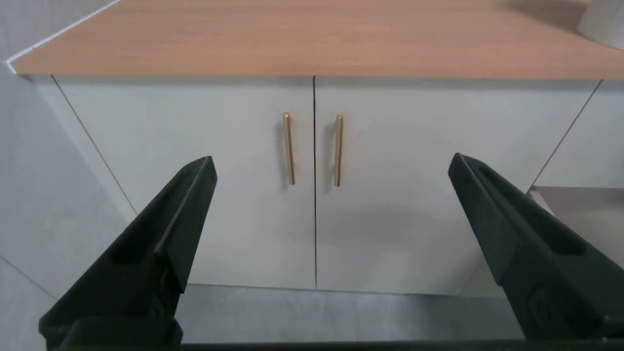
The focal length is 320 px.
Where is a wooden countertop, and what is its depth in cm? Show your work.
Location: (323, 35)
Edges: (52, 39), (586, 39)
Size in pixels = 586 - 52 = 534 px
Physical size ~ 90.0 cm
Depth = focal length * physical size / size in pixels = 320 * 90.0 / 534 = 53.9 cm
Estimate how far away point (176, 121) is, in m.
0.54
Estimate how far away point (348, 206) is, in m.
0.67
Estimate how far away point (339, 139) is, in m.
0.52
